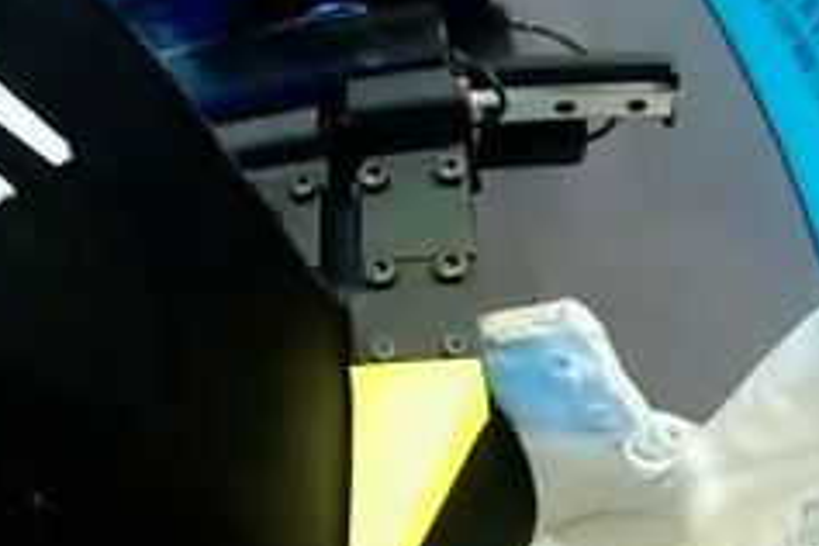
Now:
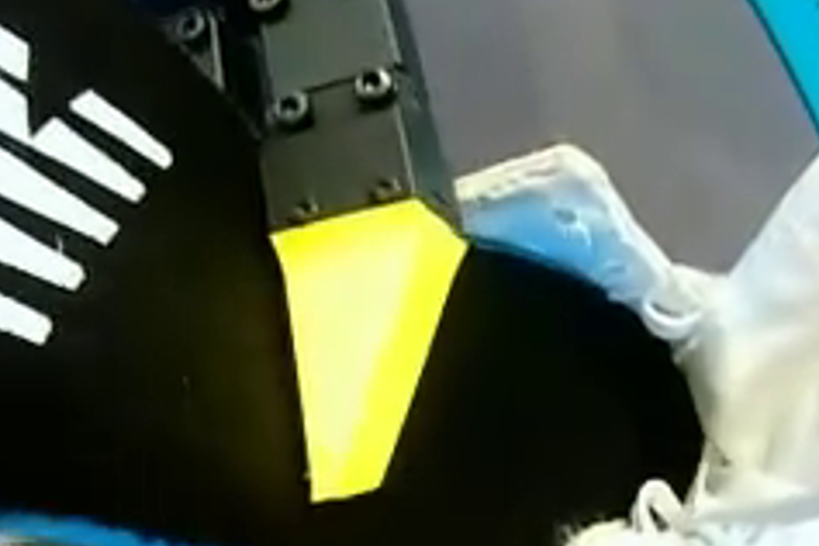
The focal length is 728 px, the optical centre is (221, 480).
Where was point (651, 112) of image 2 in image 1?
[636, 188]
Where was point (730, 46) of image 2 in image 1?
[721, 121]
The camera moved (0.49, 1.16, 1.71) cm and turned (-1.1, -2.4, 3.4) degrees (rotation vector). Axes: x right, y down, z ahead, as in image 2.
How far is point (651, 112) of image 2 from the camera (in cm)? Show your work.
Match in image 1: (636, 188)
Lens distortion: too large to triangulate
Depth ≈ 26.4 cm
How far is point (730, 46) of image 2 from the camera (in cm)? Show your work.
Match in image 1: (721, 121)
Lens distortion: too large to triangulate
Depth ≈ 28.8 cm
